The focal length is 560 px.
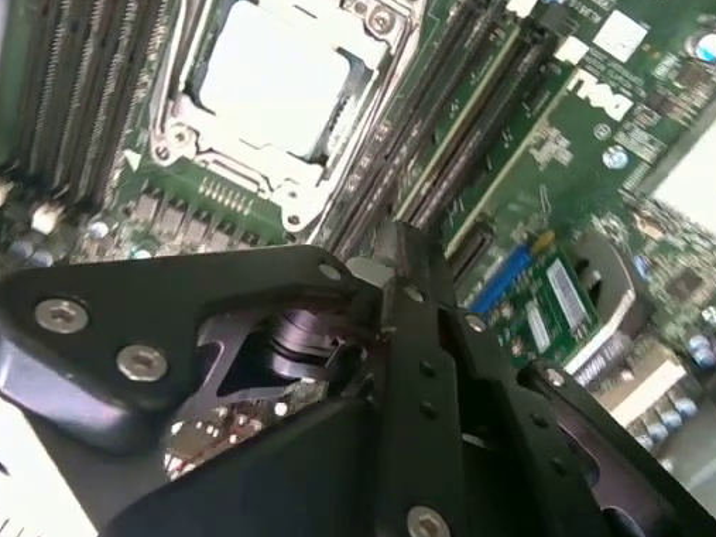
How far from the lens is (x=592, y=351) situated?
0.539 feet

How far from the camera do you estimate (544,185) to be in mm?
213

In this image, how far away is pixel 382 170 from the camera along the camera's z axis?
21.3 centimetres

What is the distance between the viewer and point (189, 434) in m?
0.261

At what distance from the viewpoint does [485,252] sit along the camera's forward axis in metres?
0.225

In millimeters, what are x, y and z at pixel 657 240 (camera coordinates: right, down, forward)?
(118, -11, 217)

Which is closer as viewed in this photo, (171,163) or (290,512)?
(290,512)

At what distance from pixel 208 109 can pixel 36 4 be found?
66 millimetres

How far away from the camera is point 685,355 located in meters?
0.242

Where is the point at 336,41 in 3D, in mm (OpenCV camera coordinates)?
(-7, -75, 187)

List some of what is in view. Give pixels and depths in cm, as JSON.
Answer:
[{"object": "CPU socket", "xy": [277, 69], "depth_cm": 19.3}]

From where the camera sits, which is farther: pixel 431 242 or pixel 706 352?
pixel 706 352

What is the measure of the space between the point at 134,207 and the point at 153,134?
34 millimetres

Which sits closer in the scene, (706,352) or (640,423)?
(706,352)

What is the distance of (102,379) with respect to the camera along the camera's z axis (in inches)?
2.74

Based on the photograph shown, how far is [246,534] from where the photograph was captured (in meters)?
0.062

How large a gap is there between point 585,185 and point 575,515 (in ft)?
0.526

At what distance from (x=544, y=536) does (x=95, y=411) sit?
0.060m
